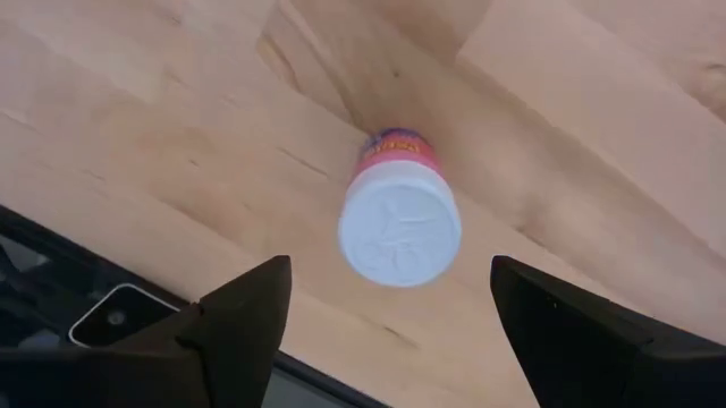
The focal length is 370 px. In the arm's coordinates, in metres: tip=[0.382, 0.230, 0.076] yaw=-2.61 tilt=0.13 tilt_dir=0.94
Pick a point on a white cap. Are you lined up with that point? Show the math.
White cap: at (399, 227)
Going straight down, the gripper lands at: (396, 262)
Error right in the image: about 0.000 m
Error up in the image: about 0.012 m
Image right, in the arm's axes = (cos(yaw), sin(yaw)) = (cos(-2.61), sin(-2.61)) = (-0.862, -0.507)
Image up, in the arm's axes = (-sin(yaw), cos(yaw)) = (0.507, -0.862)
Move = error right * image right + error up * image up = 0.000 * (-0.862, -0.507) + 0.012 * (0.507, -0.862) = (0.006, -0.010) m
New position = tip + move = (0.382, 0.230) + (0.006, -0.010) = (0.388, 0.220) m
Length of the move = sqrt(0.006^2 + (-0.010)^2) = 0.012 m
Lined up (within 0.02 m)? 0.012 < 0.02, so yes
